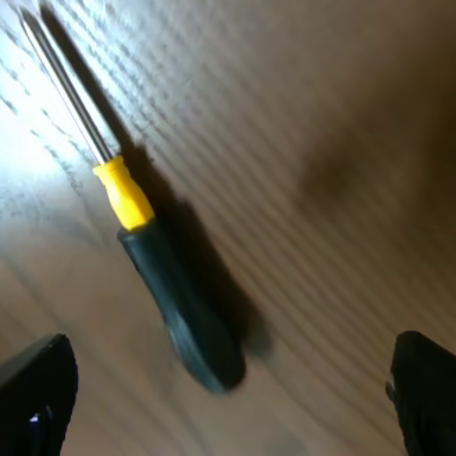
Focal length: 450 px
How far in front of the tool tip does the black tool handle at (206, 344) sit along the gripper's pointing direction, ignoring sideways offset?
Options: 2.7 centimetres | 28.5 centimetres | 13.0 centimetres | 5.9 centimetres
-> 5.9 centimetres
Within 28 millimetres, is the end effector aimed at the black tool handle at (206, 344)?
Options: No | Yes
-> No
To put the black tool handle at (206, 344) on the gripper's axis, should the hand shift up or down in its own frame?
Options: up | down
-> down
